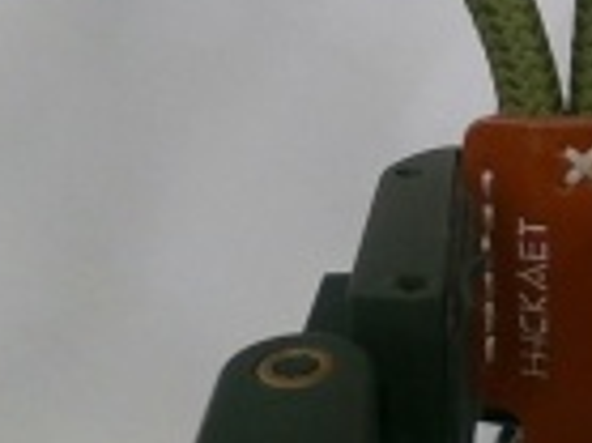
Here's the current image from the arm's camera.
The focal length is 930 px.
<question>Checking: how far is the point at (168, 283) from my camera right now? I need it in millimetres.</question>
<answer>215 mm</answer>
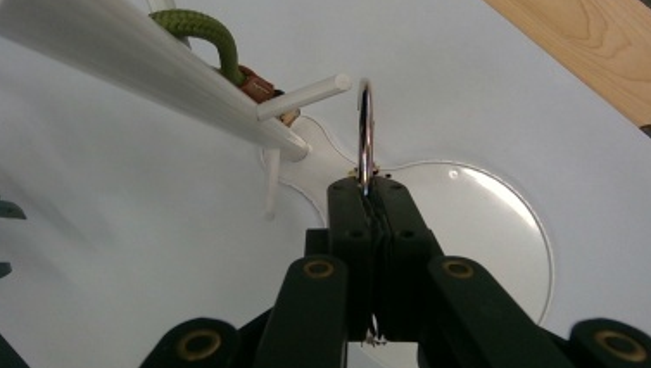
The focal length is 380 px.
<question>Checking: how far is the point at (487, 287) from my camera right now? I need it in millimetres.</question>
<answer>67 mm</answer>
